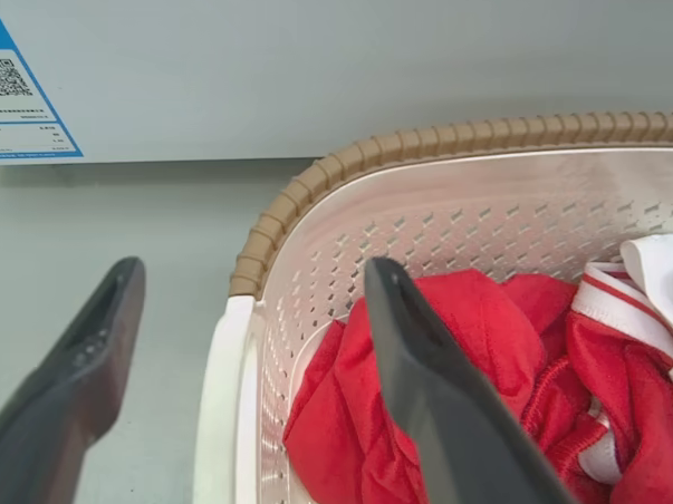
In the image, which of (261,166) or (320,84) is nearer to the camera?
(320,84)

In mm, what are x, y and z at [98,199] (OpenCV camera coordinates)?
(-150, -34, 327)

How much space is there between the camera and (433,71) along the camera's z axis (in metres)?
0.25

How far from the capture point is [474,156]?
20.8 centimetres

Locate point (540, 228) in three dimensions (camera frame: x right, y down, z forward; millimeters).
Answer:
(88, -10, 256)

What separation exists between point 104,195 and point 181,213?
51 mm

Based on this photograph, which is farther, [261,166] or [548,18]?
[261,166]

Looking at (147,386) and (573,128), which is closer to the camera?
(573,128)

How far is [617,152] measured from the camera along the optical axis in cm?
21.4

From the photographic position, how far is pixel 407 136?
0.20m

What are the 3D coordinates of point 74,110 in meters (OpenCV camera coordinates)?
(-0.128, -0.069, 0.251)

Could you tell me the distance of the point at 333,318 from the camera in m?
0.28

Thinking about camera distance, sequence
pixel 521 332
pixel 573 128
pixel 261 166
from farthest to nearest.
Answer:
pixel 261 166 > pixel 521 332 > pixel 573 128

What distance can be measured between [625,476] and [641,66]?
0.18 m

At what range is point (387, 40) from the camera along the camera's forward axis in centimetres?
23.1

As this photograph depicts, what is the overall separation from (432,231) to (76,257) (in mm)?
209

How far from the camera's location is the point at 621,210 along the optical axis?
0.817ft

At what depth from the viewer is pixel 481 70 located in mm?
256

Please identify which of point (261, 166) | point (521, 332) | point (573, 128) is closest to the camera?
point (573, 128)

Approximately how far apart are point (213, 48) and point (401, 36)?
0.08 meters

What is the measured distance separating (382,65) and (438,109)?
0.05 meters

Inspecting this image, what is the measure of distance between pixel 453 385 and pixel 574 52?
0.713 ft

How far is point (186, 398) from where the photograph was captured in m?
0.29
